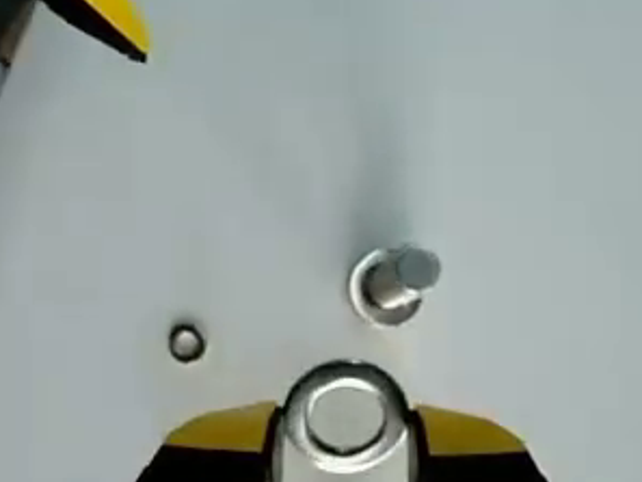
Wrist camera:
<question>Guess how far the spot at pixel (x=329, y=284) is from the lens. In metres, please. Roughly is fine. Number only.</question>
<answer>0.22</answer>
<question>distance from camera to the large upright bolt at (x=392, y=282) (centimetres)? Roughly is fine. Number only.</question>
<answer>17</answer>
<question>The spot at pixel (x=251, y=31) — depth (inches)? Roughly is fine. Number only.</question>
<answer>10</answer>
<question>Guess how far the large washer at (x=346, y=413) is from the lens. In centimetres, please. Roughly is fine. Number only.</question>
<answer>21</answer>
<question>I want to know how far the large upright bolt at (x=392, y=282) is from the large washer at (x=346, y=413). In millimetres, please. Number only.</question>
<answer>78</answer>
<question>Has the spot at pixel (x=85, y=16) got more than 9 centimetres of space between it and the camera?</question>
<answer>yes</answer>
